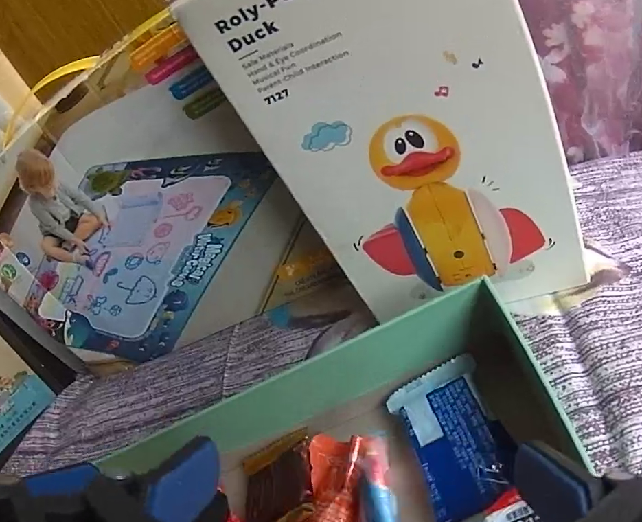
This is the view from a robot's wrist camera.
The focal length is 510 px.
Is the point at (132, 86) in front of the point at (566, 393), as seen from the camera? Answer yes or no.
No
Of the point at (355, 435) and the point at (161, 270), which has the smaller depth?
The point at (355, 435)
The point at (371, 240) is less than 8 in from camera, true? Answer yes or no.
No
